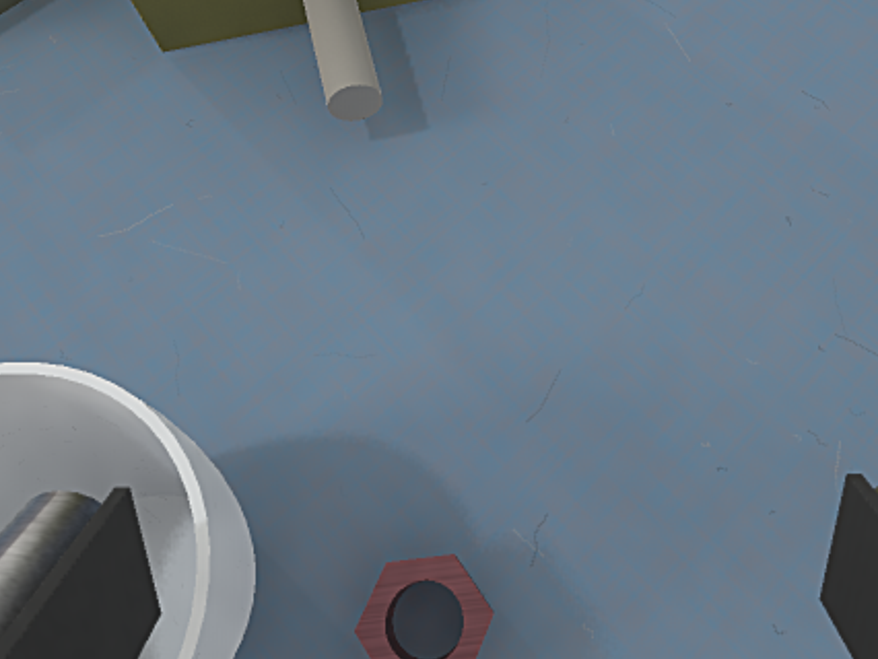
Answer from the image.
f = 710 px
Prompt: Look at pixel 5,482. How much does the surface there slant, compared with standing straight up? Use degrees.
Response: 13°

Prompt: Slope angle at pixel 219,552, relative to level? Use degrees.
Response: 88°

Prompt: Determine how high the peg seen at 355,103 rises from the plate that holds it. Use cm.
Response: 4.7 centimetres

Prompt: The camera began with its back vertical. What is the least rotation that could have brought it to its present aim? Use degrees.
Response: 71°

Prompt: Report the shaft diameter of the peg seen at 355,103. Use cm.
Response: 1.5 centimetres

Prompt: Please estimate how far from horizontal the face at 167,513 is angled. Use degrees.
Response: 0°

